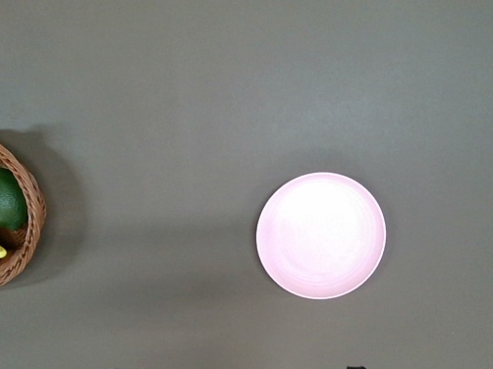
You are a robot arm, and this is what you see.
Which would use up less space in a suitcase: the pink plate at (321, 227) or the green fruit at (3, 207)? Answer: the green fruit
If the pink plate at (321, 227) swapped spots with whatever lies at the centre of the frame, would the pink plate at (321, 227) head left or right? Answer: left
